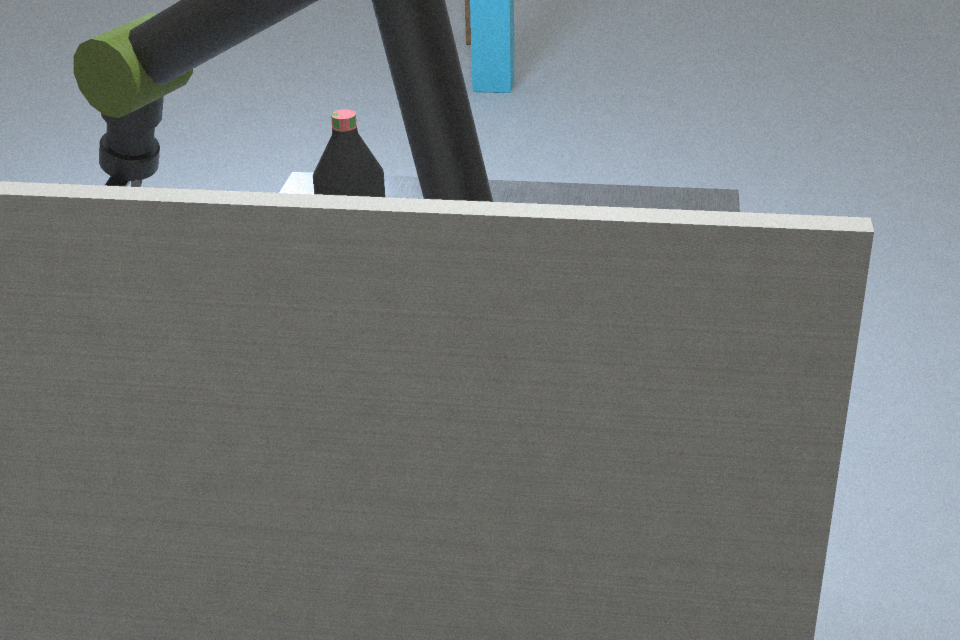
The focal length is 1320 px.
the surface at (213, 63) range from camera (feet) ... 15.2
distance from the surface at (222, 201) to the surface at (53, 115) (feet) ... 11.9
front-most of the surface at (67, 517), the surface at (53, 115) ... surface at (67, 517)
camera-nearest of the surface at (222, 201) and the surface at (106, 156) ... surface at (222, 201)
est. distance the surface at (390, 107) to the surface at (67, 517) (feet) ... 10.9
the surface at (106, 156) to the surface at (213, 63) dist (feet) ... 10.4
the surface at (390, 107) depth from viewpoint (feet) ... 13.9
